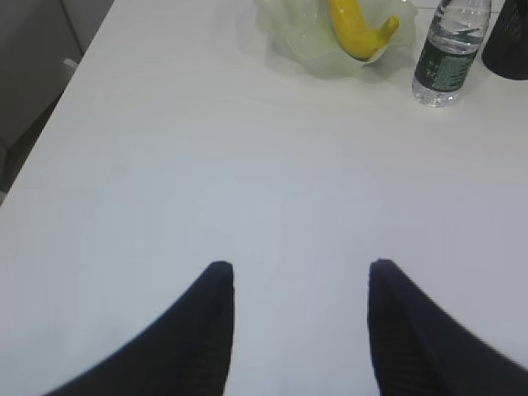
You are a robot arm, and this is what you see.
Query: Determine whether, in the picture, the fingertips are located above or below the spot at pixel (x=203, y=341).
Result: above
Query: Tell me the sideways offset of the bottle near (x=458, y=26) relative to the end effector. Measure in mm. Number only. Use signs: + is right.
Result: 171
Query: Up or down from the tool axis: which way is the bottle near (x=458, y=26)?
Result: up
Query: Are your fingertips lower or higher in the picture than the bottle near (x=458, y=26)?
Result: lower
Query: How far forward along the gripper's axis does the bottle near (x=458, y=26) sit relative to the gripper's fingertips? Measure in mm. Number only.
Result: 407
